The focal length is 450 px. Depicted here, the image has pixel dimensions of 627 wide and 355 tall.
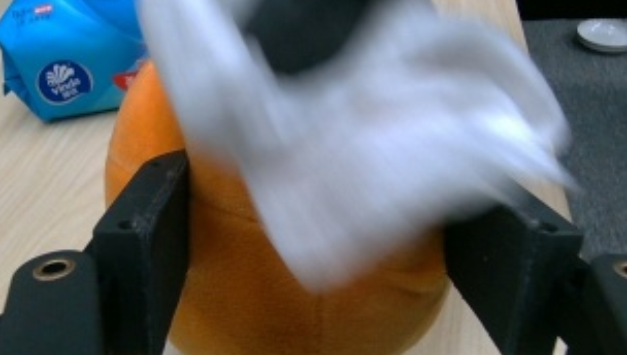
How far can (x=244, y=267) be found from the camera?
0.287 feet

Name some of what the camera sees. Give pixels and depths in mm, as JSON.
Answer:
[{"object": "tissue", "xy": [374, 133], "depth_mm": 73}]

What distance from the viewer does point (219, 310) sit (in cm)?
9.1

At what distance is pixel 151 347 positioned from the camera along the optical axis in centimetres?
7.0

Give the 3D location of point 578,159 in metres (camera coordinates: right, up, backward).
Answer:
(0.614, 0.043, -1.094)

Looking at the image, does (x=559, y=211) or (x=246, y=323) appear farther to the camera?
(x=559, y=211)

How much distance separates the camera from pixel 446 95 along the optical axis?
7.7 centimetres

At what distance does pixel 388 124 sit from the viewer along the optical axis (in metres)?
0.07

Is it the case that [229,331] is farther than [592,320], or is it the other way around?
[229,331]

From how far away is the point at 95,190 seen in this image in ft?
0.82

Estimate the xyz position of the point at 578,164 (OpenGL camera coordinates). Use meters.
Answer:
(0.608, 0.033, -1.084)

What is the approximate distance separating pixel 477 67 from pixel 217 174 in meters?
0.05

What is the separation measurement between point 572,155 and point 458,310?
1071 millimetres

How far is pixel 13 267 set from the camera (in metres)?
0.22

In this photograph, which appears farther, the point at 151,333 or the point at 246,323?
the point at 246,323

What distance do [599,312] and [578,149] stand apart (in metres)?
1.21

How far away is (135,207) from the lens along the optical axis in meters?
0.07

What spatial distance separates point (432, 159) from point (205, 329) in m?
0.06
